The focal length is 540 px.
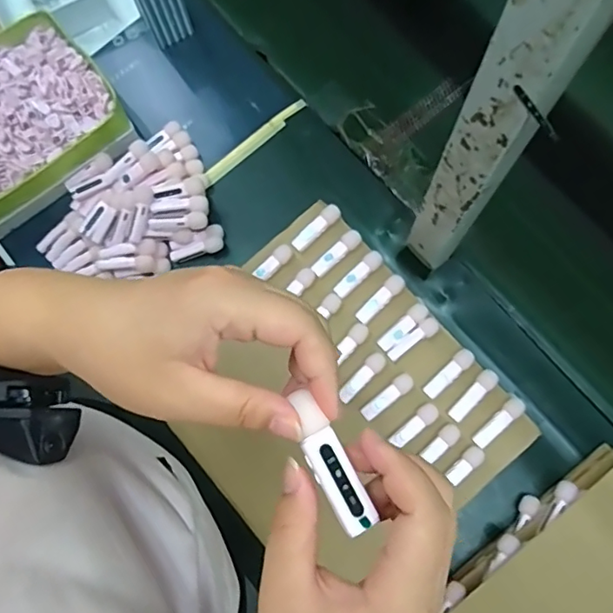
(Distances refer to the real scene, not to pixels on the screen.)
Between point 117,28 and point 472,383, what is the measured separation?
0.636 metres

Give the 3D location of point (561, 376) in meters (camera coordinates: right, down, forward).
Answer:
(0.276, 0.076, 0.583)

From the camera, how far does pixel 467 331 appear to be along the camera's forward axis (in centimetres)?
60.3

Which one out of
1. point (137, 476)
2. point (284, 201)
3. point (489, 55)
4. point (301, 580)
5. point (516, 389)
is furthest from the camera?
point (284, 201)

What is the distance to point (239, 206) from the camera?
0.680 metres

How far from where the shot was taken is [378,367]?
57.3 cm

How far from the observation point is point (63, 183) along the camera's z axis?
0.649 m

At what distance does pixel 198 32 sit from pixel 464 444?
599mm

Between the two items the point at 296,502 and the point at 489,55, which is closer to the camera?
the point at 296,502

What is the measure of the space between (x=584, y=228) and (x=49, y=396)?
2.339 ft

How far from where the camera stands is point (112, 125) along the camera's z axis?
0.633 meters

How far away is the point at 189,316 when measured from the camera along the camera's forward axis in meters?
0.216

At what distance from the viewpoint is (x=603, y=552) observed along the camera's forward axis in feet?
1.975

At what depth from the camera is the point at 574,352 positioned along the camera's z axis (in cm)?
75.7

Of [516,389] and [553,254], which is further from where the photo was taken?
[553,254]

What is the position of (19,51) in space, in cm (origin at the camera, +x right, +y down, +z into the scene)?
(-34.6, -30.7, 65.8)

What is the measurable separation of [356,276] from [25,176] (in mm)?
405

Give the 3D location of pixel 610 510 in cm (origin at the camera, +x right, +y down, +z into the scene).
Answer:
(35.3, 23.7, 61.9)

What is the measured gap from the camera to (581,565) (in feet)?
1.988

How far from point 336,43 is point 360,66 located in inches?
1.96

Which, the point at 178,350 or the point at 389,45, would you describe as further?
the point at 389,45

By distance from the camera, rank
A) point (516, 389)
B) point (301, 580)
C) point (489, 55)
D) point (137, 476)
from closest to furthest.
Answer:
point (301, 580)
point (489, 55)
point (137, 476)
point (516, 389)

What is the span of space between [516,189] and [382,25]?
1.043ft
